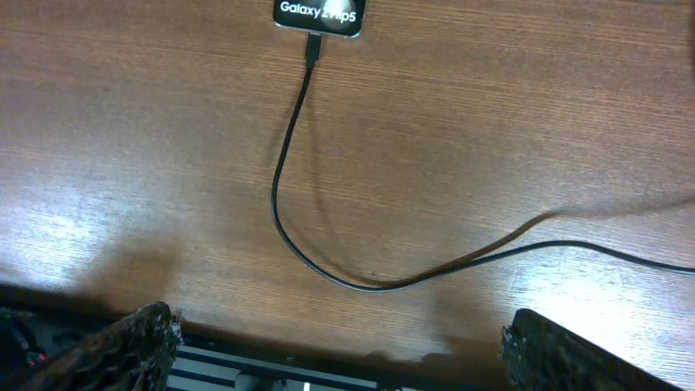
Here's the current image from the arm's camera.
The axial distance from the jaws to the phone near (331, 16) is 23.2 cm.
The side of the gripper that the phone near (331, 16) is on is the left.
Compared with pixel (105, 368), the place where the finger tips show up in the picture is higher.
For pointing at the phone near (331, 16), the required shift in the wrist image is up.
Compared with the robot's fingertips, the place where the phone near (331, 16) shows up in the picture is higher.
